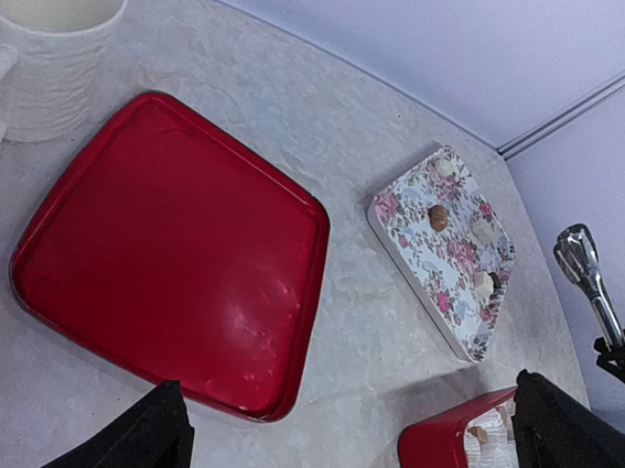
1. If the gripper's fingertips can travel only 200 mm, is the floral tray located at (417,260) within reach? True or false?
false
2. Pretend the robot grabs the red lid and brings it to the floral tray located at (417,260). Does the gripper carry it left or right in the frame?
right
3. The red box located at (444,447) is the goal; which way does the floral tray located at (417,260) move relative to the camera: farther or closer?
closer
